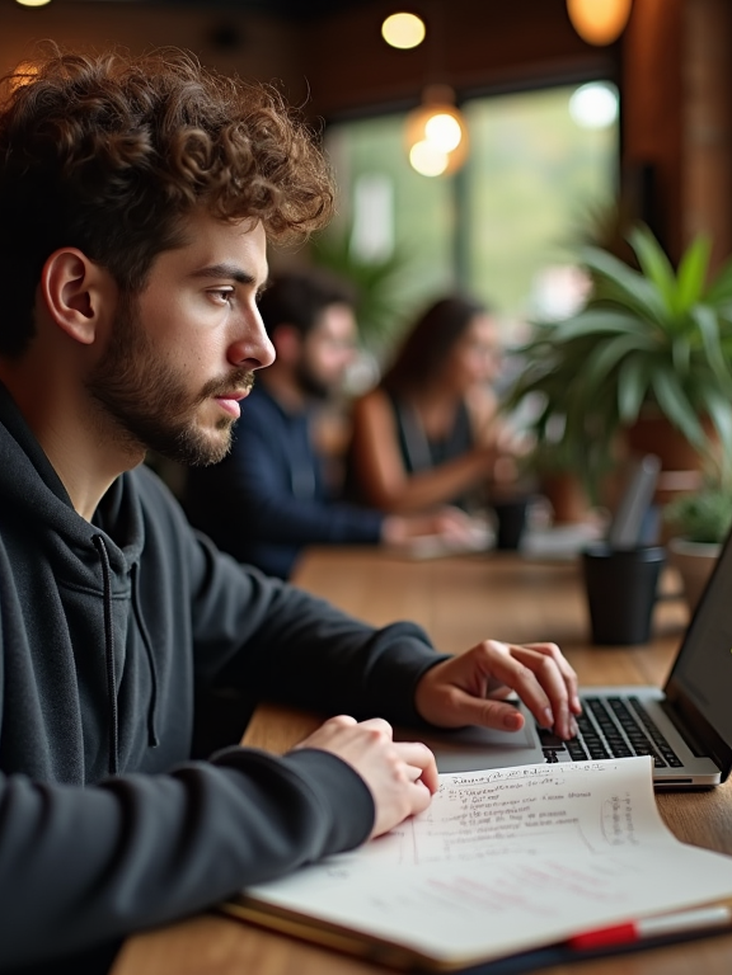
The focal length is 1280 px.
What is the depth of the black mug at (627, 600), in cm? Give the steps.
Edges: (622, 549), (622, 646)
True span ≈ 14.7 cm
Apparent span = 646 − 549 = 97 px
Depth = focal length × true span ÷ apparent span = 1280 × 14.7 ÷ 97 = 194.0 cm
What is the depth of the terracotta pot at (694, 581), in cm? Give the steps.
Edges: (690, 541), (690, 614)
True span ≈ 11.5 cm
Apparent span = 614 − 541 = 73 px
Depth = focal length × true span ÷ apparent span = 1280 × 11.5 ÷ 73 = 201.6 cm
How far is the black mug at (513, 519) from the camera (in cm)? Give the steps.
Edges: (511, 496), (511, 551)
True span ≈ 12.7 cm
Apparent span = 551 − 496 = 55 px
Depth = focal length × true span ÷ apparent span = 1280 × 12.7 ÷ 55 = 295.6 cm
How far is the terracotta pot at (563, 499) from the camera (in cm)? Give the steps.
Edges: (558, 473), (575, 524)
True span ≈ 14.2 cm
Apparent span = √((575 − 558)² + (524 − 473)²) = 54 px
Depth = focal length × true span ÷ apparent span = 1280 × 14.2 ÷ 54 = 336.6 cm
